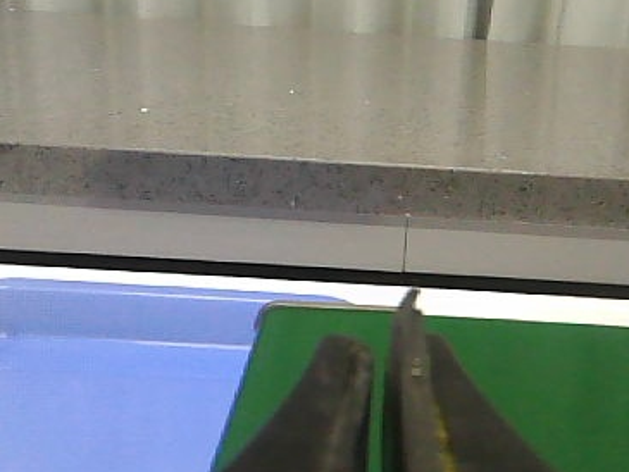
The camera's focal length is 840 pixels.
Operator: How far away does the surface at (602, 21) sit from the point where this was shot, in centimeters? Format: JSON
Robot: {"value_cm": 113.6}
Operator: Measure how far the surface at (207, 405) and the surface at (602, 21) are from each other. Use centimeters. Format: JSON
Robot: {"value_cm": 88.8}
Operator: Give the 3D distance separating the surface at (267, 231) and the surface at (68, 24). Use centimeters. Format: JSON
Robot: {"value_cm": 63.8}
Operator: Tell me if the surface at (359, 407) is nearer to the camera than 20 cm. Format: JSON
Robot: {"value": true}
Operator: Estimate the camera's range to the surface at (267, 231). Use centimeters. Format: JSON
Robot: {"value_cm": 63.6}
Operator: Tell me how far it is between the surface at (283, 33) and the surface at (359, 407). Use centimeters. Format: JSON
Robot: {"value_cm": 109.8}
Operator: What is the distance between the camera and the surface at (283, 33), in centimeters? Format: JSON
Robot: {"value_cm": 115.3}
